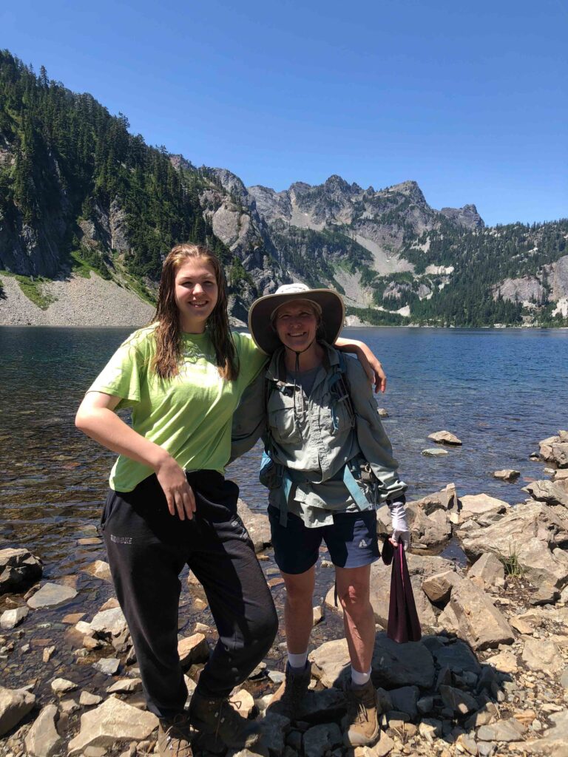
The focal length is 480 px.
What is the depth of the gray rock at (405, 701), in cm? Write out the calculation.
Opposite edges: (410, 686), (410, 720)
Real size ≈ 29.1 cm
Apparent size = 720 - 686 = 34 px
Distance from the camera = focal length * real size / apparent size = 480 * 29.1 / 34 = 410.8 cm
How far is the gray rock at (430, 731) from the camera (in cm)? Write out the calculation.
Opposite edges: (431, 719), (431, 743)
Real size ≈ 19.6 cm
Apparent size = 743 - 719 = 24 px
Distance from the camera = focal length * real size / apparent size = 480 * 19.6 / 24 = 392.0 cm
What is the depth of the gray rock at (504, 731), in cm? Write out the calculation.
Opposite edges: (477, 730), (525, 730)
Real size ≈ 37.8 cm
Apparent size = 525 - 477 = 48 px
Distance from the camera = focal length * real size / apparent size = 480 * 37.8 / 48 = 378.0 cm
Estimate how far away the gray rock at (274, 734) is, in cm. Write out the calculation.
Opposite edges: (277, 714), (267, 756)
Real size ≈ 34.0 cm
Apparent size = sqrt((277 - 267)^2 + (756 - 714)^2) = 43 px
Distance from the camera = focal length * real size / apparent size = 480 * 34.0 / 43 = 379.5 cm
